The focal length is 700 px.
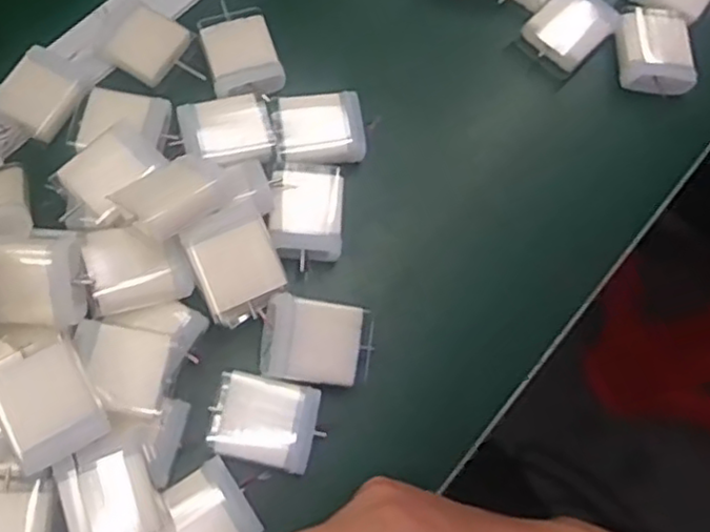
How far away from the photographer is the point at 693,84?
44.7cm

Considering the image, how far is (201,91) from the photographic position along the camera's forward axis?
1.323 feet

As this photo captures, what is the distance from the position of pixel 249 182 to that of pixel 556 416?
33.97 inches

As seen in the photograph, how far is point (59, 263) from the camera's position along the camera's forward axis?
1.016ft

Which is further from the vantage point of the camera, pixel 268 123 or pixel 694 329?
pixel 694 329

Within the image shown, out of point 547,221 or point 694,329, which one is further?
point 694,329

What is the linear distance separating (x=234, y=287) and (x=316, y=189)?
77mm

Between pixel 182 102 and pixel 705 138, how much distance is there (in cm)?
32.3

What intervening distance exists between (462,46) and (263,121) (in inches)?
6.29

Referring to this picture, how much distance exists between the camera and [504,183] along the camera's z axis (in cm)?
49.1

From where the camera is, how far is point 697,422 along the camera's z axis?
1.091 metres

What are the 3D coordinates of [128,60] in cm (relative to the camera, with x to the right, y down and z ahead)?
(-13.6, -12.3, 39.8)

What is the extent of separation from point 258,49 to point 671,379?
2.955ft

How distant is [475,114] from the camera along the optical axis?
19.05 inches

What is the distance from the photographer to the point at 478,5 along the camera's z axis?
1.511 feet

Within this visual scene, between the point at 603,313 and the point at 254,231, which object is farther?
the point at 603,313

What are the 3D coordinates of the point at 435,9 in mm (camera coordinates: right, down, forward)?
(52, -171, 466)

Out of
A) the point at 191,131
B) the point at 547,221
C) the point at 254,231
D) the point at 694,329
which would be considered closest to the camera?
the point at 254,231

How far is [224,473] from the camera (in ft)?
1.113

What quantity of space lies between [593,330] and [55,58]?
919mm

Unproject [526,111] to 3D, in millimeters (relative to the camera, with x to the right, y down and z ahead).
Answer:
(110, -103, 475)

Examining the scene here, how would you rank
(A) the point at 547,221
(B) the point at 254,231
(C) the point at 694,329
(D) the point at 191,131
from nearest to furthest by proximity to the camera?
(B) the point at 254,231 < (D) the point at 191,131 < (A) the point at 547,221 < (C) the point at 694,329

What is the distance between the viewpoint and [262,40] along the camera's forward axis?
41.3cm
